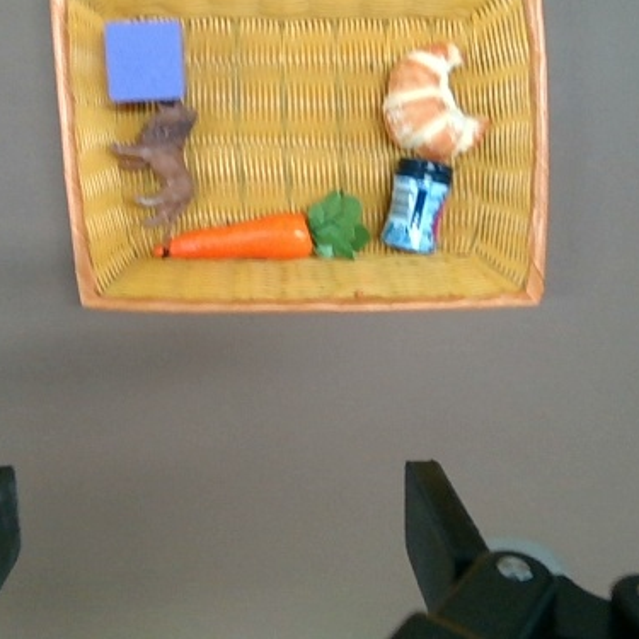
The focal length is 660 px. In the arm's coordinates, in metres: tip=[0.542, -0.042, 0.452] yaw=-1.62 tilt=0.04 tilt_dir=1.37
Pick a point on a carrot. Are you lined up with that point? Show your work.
Carrot: pixel (271, 237)
Going straight down, the gripper lands at: (259, 248)
Offset right in the picture ~ 0.011 m
Offset up in the picture ~ 0.009 m
Picture right, in the arm's axes = (cos(yaw), sin(yaw)) = (cos(-1.62), sin(-1.62)) = (-0.049, -0.999)
Picture up, in the arm's axes = (-sin(yaw), cos(yaw)) = (0.999, -0.049)
Move = offset right * picture right + offset up * picture up = 0.011 * (-0.049, -0.999) + 0.009 * (0.999, -0.049) = (0.008, -0.011) m
Goal = tip + move = (0.542, -0.042) + (0.008, -0.011) = (0.550, -0.053) m
Length of the move = sqrt(0.008**2 + (-0.011)**2) = 0.014 m
Lined up (within 0.02 m)? 0.014 < 0.02, so yes
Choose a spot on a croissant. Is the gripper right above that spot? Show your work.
Croissant: pixel (426, 123)
Going straight down, the gripper lands at: (259, 248)
Offset right in the picture ~ 0.141 m
Offset up in the picture ~ 0.105 m
Picture right, in the arm's axes = (cos(yaw), sin(yaw)) = (cos(-1.62), sin(-1.62)) = (-0.049, -0.999)
Picture up, in the arm's axes = (-sin(yaw), cos(yaw)) = (0.999, -0.049)
Move = offset right * picture right + offset up * picture up = 0.141 * (-0.049, -0.999) + 0.105 * (0.999, -0.049) = (0.098, -0.146) m
Goal = tip + move = (0.542, -0.042) + (0.098, -0.146) = (0.640, -0.188) m
Length of the move = sqrt(0.098**2 + (-0.146)**2) = 0.176 m
Lined up (within 0.02 m)? 0.176 >= 0.02, so no
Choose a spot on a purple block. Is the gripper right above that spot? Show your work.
Purple block: pixel (145, 72)
Going straight down, the gripper lands at: (259, 248)
Offset right in the picture ~ -0.087 m
Offset up in the picture ~ 0.148 m
Picture right, in the arm's axes = (cos(yaw), sin(yaw)) = (cos(-1.62), sin(-1.62)) = (-0.049, -0.999)
Picture up, in the arm's axes = (-sin(yaw), cos(yaw)) = (0.999, -0.049)
Move = offset right * picture right + offset up * picture up = -0.087 * (-0.049, -0.999) + 0.148 * (0.999, -0.049) = (0.152, 0.080) m
Goal = tip + move = (0.542, -0.042) + (0.152, 0.080) = (0.694, 0.038) m
Length of the move = sqrt(0.152**2 + 0.080**2) = 0.172 m
Lined up (within 0.02 m)? 0.172 >= 0.02, so no
